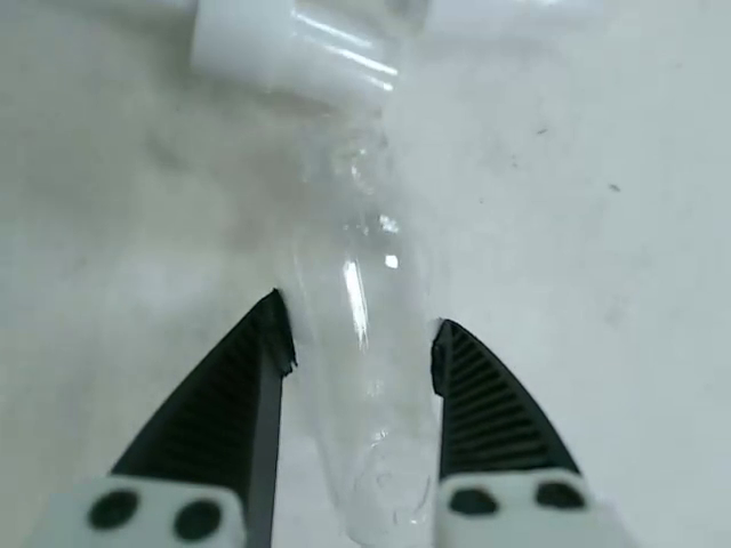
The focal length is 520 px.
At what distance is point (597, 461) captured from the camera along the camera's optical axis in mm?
177

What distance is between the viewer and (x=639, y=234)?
14.9 cm

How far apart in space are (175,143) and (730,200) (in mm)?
154

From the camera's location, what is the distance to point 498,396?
0.104 m

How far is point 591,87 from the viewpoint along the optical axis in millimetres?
133

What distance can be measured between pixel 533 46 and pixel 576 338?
0.281 ft

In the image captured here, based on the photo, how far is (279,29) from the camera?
0.121 m

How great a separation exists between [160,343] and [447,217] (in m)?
0.091

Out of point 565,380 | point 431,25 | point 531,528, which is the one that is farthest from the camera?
point 565,380

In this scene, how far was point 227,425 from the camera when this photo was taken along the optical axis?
0.312 ft

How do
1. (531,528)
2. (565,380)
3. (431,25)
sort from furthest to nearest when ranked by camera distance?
1. (565,380)
2. (431,25)
3. (531,528)

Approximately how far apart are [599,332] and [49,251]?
159 millimetres

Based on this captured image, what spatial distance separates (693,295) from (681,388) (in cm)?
3.4

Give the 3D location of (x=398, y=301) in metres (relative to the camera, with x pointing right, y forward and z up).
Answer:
(0.011, 0.148, -0.010)

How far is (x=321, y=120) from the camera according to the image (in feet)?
0.441

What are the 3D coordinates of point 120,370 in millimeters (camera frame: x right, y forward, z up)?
(-71, 155, -31)

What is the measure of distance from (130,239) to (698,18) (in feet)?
0.512

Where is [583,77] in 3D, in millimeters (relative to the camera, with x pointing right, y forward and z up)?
(57, 132, 48)

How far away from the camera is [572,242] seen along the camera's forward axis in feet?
0.485

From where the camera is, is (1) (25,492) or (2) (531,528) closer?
(2) (531,528)

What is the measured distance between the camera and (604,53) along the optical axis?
0.130 m

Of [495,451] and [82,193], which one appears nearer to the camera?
[495,451]
